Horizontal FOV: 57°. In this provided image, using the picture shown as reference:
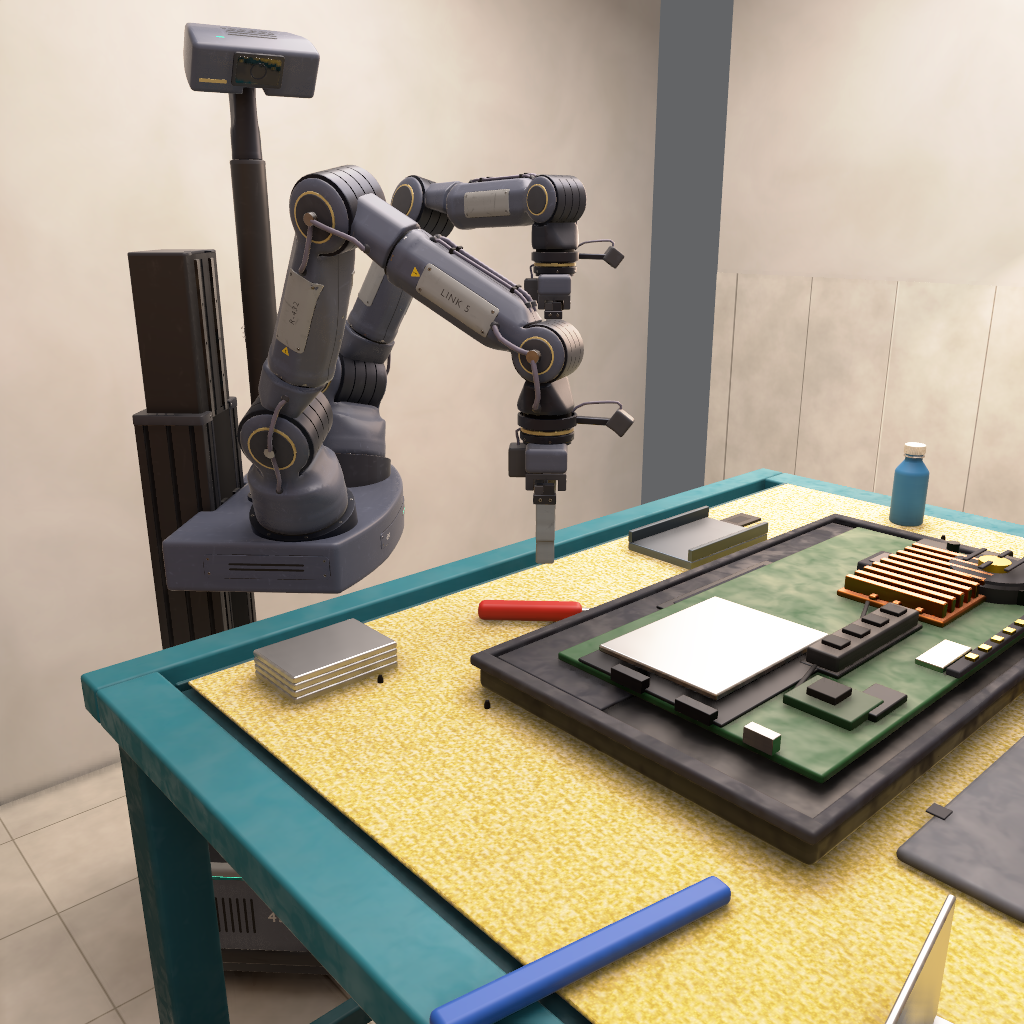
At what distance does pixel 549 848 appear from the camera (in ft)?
2.449

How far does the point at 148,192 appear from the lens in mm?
2031

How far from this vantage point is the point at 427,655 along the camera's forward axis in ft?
3.530

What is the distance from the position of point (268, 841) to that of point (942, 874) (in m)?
0.526

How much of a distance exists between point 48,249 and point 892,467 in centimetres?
213.8

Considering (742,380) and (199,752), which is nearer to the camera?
(199,752)

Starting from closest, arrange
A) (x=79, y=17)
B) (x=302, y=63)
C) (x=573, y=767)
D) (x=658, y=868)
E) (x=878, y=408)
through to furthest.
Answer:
(x=658, y=868) < (x=573, y=767) < (x=302, y=63) < (x=79, y=17) < (x=878, y=408)

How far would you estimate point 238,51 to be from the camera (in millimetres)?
1283

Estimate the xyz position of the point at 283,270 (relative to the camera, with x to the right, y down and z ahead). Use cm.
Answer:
(-55.8, -59.0, 228.2)

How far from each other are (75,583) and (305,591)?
1007mm

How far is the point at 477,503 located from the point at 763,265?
43.36 inches

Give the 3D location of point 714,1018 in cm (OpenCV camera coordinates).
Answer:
(12.7, 31.9, 58.8)

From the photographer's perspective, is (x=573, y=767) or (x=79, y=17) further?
(x=79, y=17)

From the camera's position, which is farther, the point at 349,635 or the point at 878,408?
the point at 878,408

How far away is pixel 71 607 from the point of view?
2120 mm

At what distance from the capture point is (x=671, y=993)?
1.991 ft

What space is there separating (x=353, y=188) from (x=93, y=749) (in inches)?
66.65

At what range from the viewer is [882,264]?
2.469 meters

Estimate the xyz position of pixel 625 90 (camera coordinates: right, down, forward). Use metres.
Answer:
(0.353, -1.312, 2.910)

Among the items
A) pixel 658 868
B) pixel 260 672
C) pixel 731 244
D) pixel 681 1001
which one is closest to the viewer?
pixel 681 1001

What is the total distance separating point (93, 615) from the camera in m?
2.158

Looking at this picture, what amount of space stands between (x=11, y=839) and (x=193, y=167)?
1.514m

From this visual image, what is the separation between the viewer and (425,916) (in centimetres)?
68.0
